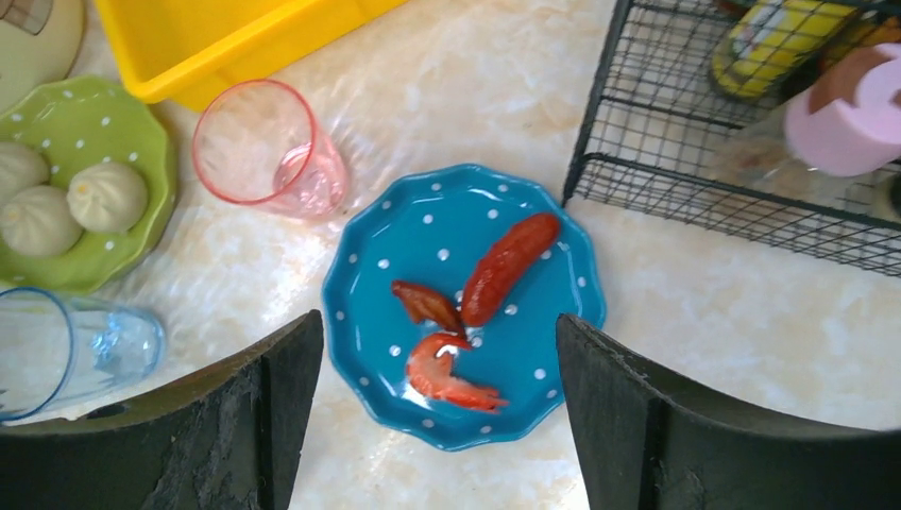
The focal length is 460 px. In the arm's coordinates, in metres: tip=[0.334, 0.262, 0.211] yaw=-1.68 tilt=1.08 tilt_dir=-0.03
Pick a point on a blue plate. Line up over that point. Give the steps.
Blue plate: at (421, 236)
Where the gripper would land: (478, 338)
Gap right in the image ≈ -0.043 m
Gap up in the image ≈ 0.076 m
Image right, in the arm's axes = (cos(yaw), sin(yaw)) = (cos(-1.68), sin(-1.68)) = (-0.109, -0.994)
Image up, in the arm's axes = (-sin(yaw), cos(yaw)) = (0.994, -0.109)
Move = gap right × image right + gap up × image up = -0.043 × (-0.109, -0.994) + 0.076 × (0.994, -0.109) = (0.080, 0.034) m
New position = tip + move = (0.334, 0.262) + (0.080, 0.034) = (0.414, 0.296) m
Distance to move = √(0.080² + 0.034²) = 0.087 m
Lined up to begin with (within 0.02 m)? 0.087 ≥ 0.02, so no
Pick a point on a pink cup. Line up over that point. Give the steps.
Pink cup: at (267, 158)
Where the gripper would land: (478, 338)
Gap right in the image ≈ -0.176 m
Gap up in the image ≈ 0.148 m
Image right, in the arm's axes = (cos(yaw), sin(yaw)) = (cos(-1.68), sin(-1.68)) = (-0.109, -0.994)
Image up, in the arm's axes = (-sin(yaw), cos(yaw)) = (0.994, -0.109)
Move = gap right × image right + gap up × image up = -0.176 × (-0.109, -0.994) + 0.148 × (0.994, -0.109) = (0.166, 0.159) m
New position = tip + move = (0.334, 0.262) + (0.166, 0.159) = (0.500, 0.421) m
Distance to move = √(0.166² + 0.159²) = 0.230 m
Lined up to begin with (within 0.02 m)? 0.230 ≥ 0.02, so no
